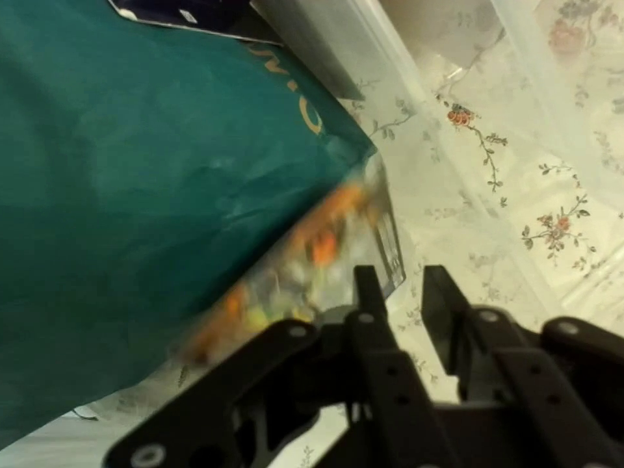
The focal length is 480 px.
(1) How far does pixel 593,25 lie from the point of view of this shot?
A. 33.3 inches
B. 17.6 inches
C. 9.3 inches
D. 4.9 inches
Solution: B
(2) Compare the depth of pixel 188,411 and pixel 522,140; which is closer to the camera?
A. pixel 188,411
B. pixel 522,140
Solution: A
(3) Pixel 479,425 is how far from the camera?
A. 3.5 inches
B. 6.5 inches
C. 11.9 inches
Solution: A
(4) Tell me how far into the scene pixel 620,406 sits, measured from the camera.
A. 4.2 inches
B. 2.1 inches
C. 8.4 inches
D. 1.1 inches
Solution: A
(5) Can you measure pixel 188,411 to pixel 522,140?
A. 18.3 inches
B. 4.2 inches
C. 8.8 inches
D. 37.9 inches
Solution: A
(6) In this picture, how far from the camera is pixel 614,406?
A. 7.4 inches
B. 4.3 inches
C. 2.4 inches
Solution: B
